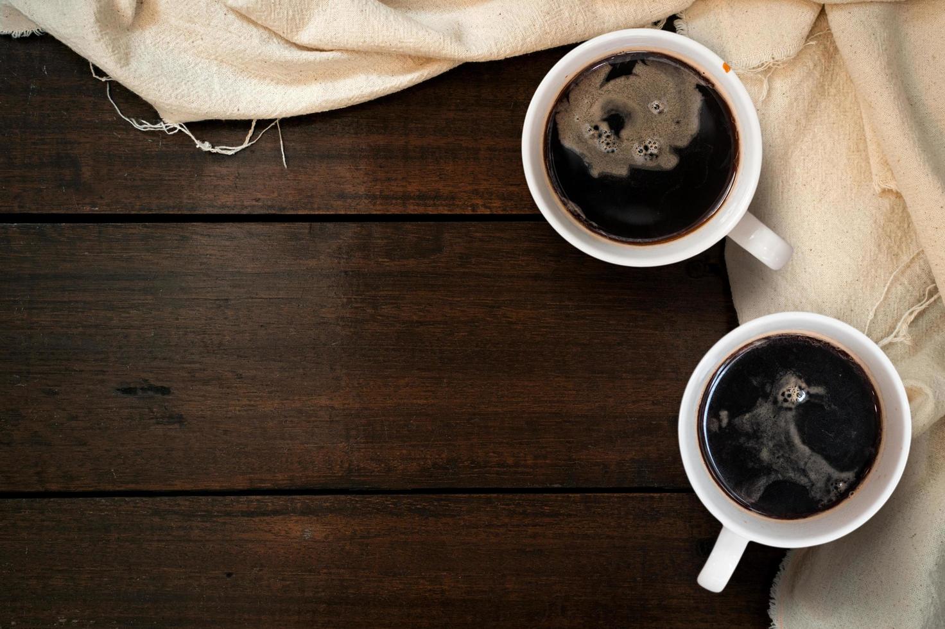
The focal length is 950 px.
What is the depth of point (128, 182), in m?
0.38
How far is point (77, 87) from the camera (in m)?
0.38
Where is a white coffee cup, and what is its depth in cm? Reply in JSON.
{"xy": [821, 520], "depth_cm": 35.2}
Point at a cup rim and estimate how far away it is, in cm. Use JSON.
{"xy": [724, 89], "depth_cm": 35.7}
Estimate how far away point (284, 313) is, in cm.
38.1
